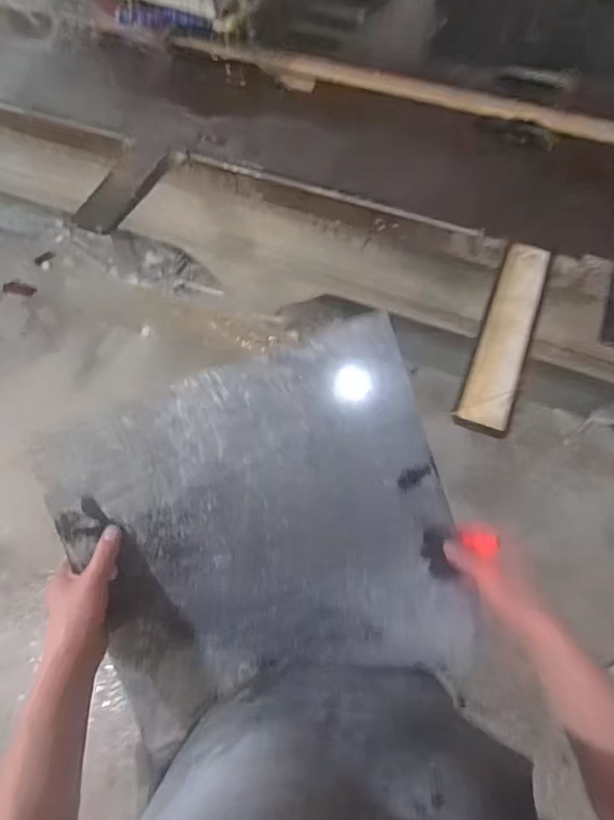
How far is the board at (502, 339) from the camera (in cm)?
87.0
